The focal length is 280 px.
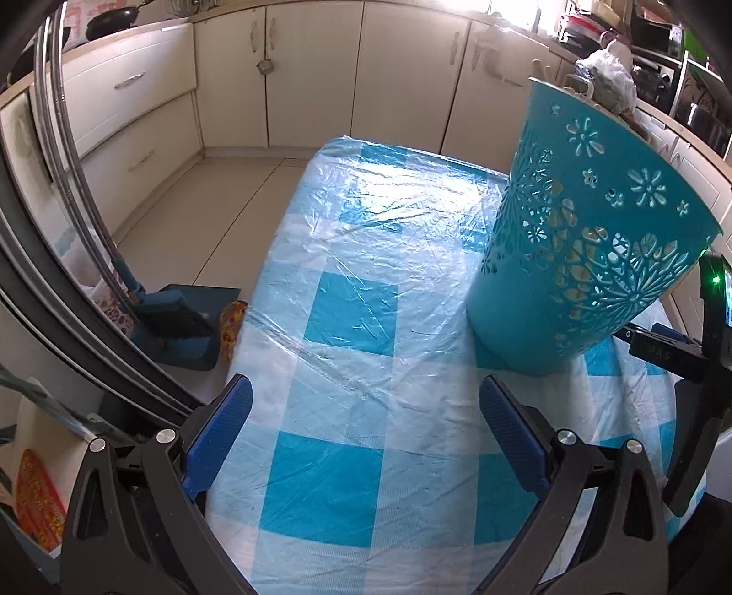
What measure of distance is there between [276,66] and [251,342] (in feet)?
3.743

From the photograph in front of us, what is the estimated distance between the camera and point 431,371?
0.164 metres

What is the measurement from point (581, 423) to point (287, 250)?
261mm

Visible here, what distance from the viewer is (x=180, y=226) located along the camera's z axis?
849 mm

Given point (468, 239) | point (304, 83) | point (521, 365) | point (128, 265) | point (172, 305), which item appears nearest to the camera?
point (521, 365)

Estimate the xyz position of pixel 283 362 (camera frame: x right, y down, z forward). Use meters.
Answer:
(-0.046, 0.038, 0.156)

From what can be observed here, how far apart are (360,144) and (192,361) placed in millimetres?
528

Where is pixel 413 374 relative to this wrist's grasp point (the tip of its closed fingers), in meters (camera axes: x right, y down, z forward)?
(0.030, 0.011, 0.032)

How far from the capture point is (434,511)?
0.369ft

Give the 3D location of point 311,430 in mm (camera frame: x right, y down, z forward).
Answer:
(-27, 70, 135)

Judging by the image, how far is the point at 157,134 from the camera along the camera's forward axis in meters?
0.752

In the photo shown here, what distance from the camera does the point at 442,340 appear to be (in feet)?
0.584

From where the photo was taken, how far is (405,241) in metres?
0.230

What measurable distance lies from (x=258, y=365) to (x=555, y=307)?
0.165 meters

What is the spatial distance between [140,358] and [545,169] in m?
0.433

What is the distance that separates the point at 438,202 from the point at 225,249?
73.7 cm

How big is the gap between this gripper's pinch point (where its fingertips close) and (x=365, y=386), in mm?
28

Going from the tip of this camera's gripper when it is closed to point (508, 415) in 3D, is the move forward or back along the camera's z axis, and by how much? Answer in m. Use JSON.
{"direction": "back", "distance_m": 0.046}

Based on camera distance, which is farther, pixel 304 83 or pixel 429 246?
pixel 304 83

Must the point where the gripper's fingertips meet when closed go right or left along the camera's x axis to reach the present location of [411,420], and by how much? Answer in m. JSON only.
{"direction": "right", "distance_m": 0.027}

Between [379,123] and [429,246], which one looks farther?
[379,123]

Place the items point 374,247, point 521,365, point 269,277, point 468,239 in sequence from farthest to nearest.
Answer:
1. point 468,239
2. point 374,247
3. point 269,277
4. point 521,365

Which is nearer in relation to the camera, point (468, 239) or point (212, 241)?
point (468, 239)

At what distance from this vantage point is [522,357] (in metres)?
0.157

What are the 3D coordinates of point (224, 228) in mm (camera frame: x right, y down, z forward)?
(-471, -235, 855)

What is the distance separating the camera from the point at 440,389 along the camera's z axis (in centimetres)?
15.8

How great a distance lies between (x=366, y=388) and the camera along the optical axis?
154 millimetres
